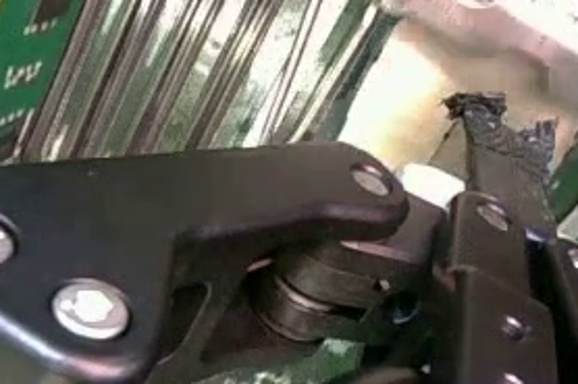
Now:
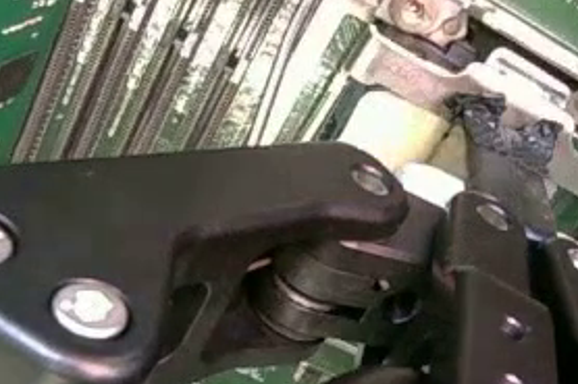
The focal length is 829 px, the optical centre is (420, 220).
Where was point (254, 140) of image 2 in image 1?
[291, 70]
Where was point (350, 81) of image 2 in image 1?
[386, 9]
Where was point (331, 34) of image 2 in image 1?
out of view
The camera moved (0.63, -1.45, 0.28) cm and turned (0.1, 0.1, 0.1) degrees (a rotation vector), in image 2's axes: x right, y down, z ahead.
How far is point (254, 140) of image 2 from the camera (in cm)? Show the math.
Same point in image 1: (291, 70)
Lens distortion: small
With the camera's turn undone = (291, 70) rotated by (-0.1, -0.1, -0.1) degrees = (289, 72)
Shift in y = 72 - 140 = -68 px
Pixels from centre = 72 - 220 = -148 px
Depth = (focal length * move down - pixels from centre * move ahead) / shift = (829 * (-1.45) - (-148) * 0.28) / (-68) = (-1202.05 - (-41.44)) / (-68) = -1160.61 / (-68) = 17.1 cm
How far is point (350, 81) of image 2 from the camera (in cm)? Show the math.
Same point in image 1: (386, 9)
Lens distortion: small
With the camera's turn undone = (386, 9) rotated by (-0.1, -0.1, -0.1) degrees = (384, 11)
Shift in y = 11 - 81 = -70 px
Pixels from centre = 11 - 220 = -209 px
Depth = (focal length * move down - pixels from centre * move ahead) / shift = (829 * (-1.45) - (-209) * 0.28) / (-70) = (-1202.05 - (-58.52)) / (-70) = -1143.53 / (-70) = 16.3 cm
